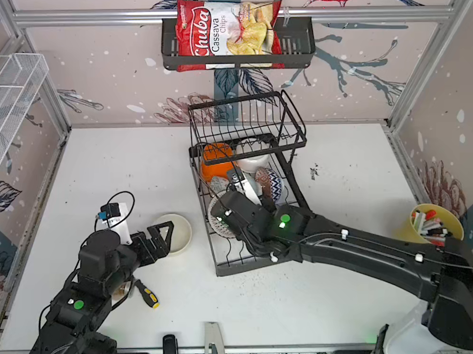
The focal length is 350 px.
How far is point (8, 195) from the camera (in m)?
0.95
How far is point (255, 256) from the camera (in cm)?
61.4
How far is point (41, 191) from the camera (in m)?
1.12
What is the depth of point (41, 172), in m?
1.15
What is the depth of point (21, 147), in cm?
101.8
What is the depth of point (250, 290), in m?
0.86
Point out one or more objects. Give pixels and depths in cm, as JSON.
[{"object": "grey metal bracket", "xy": [212, 332], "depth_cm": 77.8}, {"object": "yellow black screwdriver", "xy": [148, 296], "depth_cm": 83.5}]
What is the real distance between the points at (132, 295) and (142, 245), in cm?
24.7
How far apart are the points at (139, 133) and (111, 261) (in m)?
0.72
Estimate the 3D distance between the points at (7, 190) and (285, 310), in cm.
80.3
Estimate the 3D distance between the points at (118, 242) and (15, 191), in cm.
56.3
